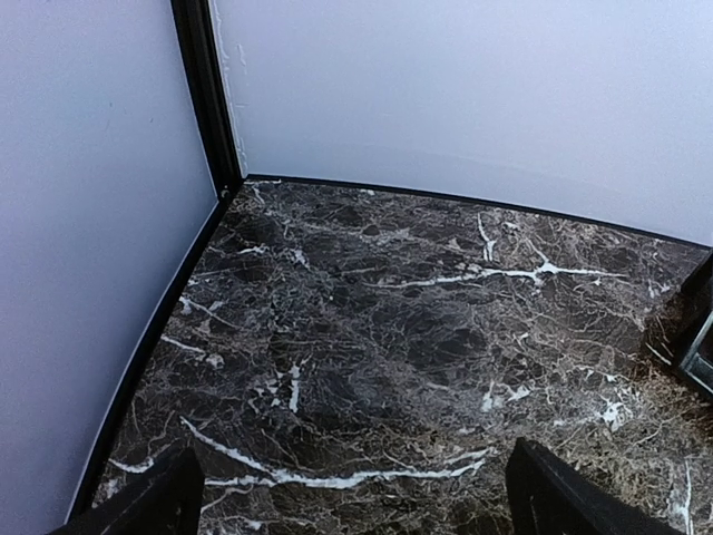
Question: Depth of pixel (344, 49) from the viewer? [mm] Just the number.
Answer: 349

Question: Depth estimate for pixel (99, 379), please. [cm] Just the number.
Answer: 28.7

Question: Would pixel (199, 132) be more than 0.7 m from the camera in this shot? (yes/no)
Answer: no

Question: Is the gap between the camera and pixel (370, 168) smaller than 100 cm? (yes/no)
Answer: yes

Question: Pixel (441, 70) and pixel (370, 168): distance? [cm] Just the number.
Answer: 15.2

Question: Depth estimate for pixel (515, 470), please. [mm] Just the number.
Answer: 83

